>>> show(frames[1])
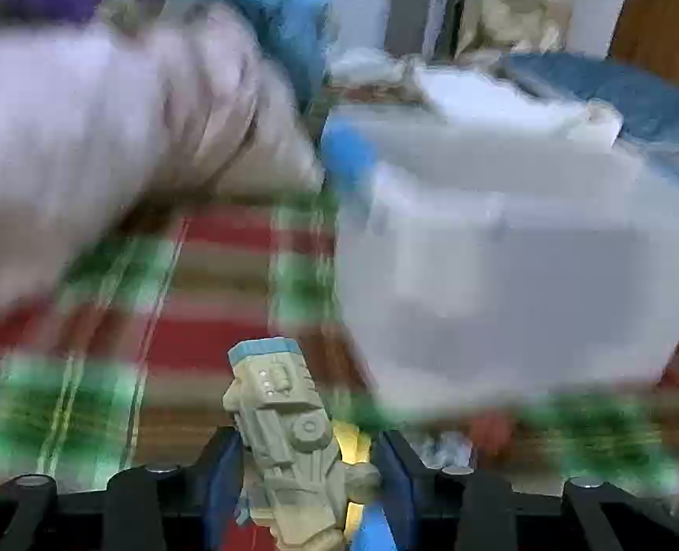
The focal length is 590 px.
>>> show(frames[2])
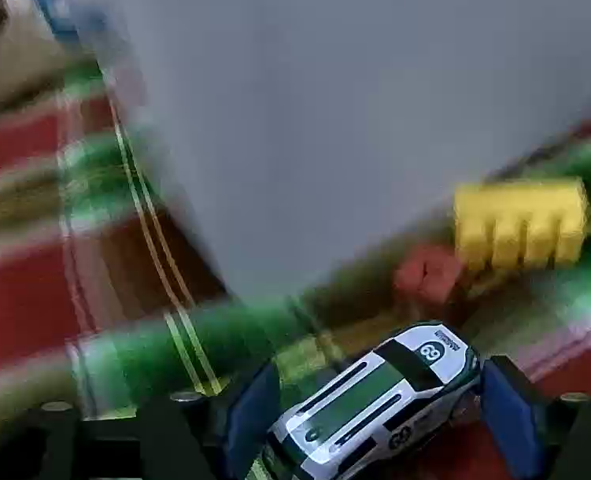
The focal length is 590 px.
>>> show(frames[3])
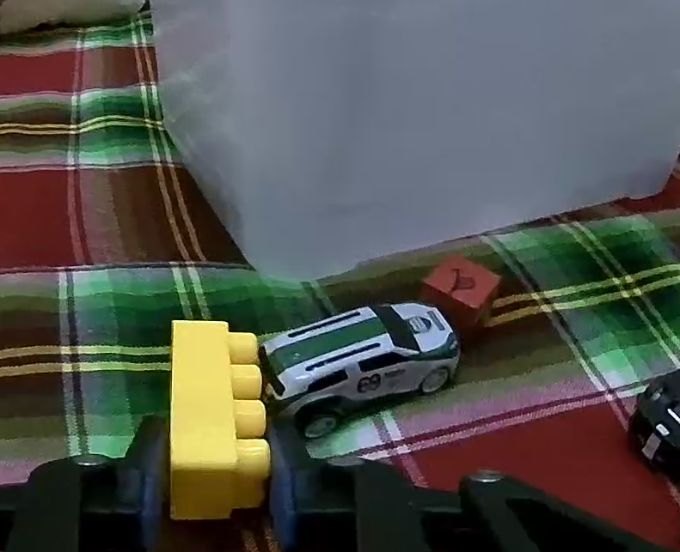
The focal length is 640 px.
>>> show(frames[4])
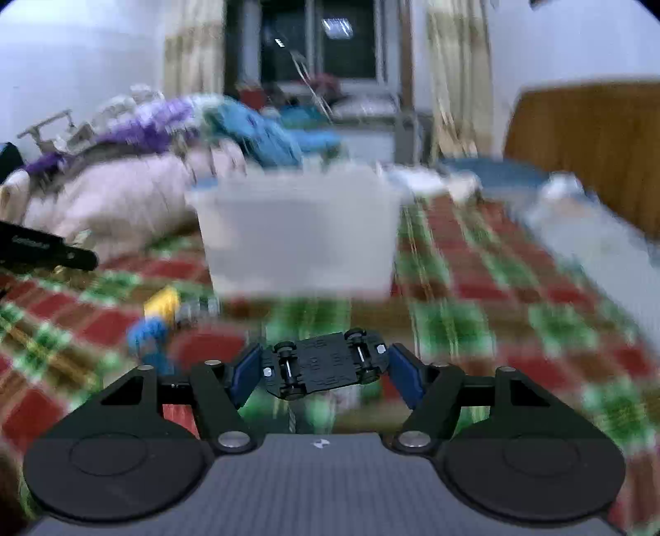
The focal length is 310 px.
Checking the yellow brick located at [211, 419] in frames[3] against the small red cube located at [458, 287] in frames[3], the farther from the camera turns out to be the small red cube.
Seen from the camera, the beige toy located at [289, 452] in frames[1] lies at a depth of 13.5 centimeters.
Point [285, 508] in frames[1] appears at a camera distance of 12.6 centimeters.
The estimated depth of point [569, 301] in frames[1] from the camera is 33.0 centimeters.
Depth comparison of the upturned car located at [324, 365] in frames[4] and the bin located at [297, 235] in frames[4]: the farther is the bin.
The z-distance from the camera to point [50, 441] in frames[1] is 28.4 centimeters.
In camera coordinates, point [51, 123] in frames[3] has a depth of 29.8 centimeters.
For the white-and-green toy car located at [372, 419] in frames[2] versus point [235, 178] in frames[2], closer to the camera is the white-and-green toy car located at [372, 419] in frames[2].
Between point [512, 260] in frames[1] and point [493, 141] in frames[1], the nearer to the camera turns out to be point [512, 260] in frames[1].
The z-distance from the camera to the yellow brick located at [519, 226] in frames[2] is 20.0 centimeters.
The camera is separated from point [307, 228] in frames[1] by 56.0 centimeters.
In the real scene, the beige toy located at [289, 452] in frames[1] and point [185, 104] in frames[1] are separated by 43.6 centimeters, point to point.
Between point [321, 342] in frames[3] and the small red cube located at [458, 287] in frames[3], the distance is 5.2 centimeters.
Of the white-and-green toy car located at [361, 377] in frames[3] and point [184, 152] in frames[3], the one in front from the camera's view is the white-and-green toy car located at [361, 377] in frames[3].
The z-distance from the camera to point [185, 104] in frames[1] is 50.2 centimeters.
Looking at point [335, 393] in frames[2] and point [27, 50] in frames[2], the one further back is point [27, 50] in frames[2].
